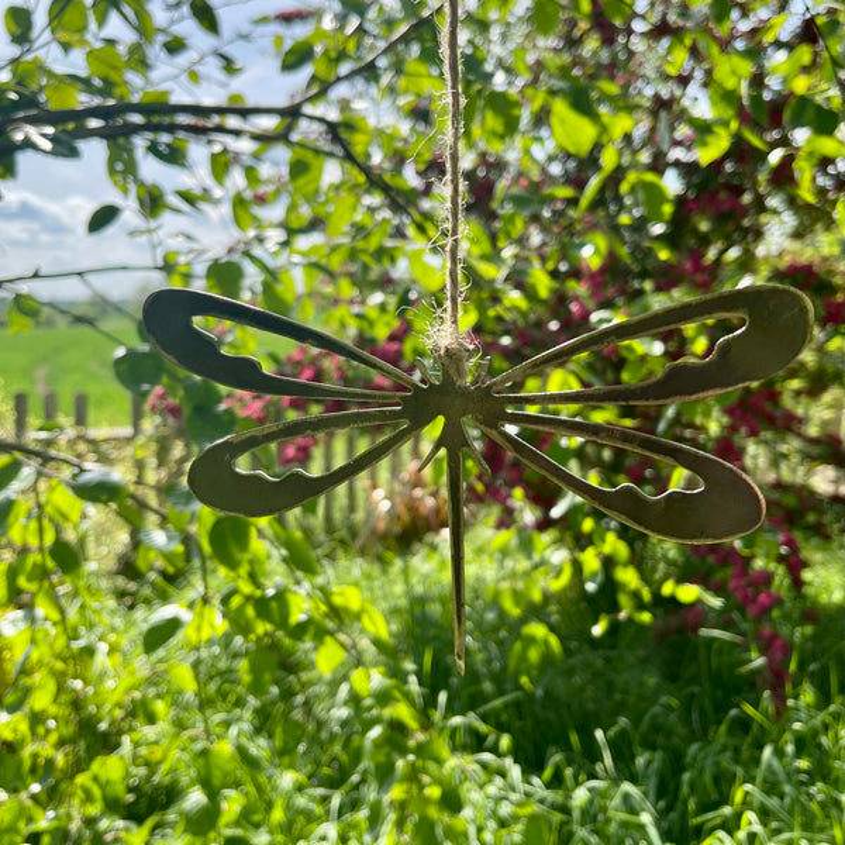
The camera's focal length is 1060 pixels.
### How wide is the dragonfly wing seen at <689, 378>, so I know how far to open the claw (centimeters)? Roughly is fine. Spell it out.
Two centimetres.

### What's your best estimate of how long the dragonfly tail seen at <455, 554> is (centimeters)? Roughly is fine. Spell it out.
Five centimetres.

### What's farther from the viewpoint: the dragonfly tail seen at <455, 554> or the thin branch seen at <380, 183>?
The thin branch.

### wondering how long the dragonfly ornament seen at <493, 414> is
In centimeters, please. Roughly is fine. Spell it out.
Fourteen centimetres.

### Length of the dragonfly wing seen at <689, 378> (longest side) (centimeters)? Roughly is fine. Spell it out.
Seven centimetres.

